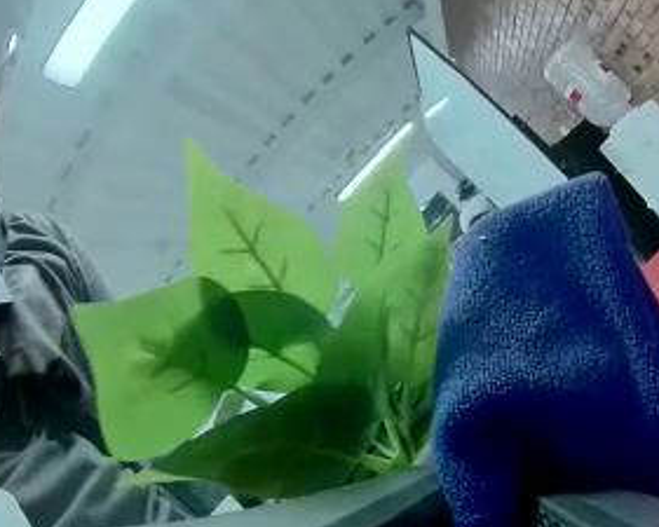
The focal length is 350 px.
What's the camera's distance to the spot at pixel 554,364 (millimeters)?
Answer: ~77 mm.
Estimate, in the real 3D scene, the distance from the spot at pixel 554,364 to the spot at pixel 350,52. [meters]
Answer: ~3.935 m.
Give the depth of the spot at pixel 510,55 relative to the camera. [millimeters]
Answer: ~2337 mm.
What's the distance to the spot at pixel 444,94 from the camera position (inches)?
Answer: ~66.1 in.
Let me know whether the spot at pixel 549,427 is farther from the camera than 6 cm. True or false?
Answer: True.
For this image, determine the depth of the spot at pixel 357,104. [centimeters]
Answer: ~419.6 cm.
